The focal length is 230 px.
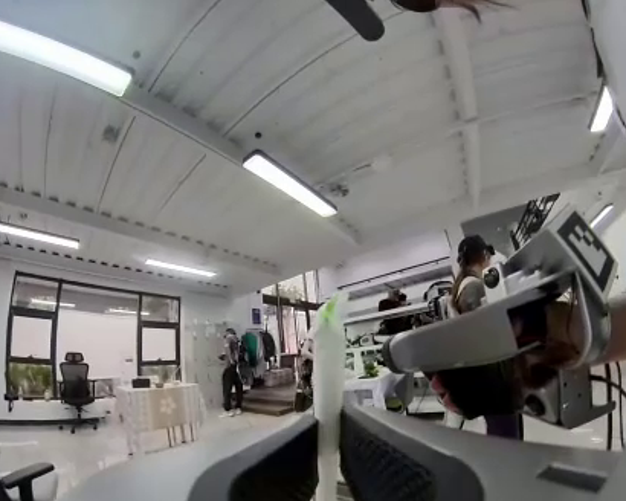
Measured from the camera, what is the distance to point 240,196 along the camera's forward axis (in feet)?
7.901

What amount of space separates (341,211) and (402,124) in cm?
128.7

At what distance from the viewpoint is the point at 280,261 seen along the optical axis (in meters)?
4.030

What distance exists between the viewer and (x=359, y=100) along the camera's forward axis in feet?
5.180

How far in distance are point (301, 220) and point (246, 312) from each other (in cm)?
253.2

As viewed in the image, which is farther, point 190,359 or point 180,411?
point 190,359

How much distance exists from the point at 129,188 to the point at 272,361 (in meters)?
3.722

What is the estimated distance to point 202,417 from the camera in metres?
1.742

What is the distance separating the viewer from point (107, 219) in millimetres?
2186

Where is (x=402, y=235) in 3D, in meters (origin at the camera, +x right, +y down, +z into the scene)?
(1.215, -0.224, 3.082)

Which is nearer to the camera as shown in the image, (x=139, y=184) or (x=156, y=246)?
(x=139, y=184)

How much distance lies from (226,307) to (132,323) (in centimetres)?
172.1

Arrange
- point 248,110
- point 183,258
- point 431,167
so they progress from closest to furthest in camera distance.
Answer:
1. point 248,110
2. point 431,167
3. point 183,258

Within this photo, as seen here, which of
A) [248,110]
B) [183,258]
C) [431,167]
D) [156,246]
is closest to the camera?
[248,110]

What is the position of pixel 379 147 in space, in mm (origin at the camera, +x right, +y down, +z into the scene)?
(577, -932, 2003)

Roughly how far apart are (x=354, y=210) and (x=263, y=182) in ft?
3.789

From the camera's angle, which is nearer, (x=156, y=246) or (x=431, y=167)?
(x=431, y=167)

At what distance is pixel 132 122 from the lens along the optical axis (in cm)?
141.7

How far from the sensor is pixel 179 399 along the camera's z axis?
1.664 meters

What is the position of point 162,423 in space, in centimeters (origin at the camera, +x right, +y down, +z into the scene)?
(-135.4, 144.4, 144.3)

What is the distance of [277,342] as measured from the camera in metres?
4.204

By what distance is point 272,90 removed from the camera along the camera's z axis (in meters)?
1.472

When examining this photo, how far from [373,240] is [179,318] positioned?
350.2 centimetres
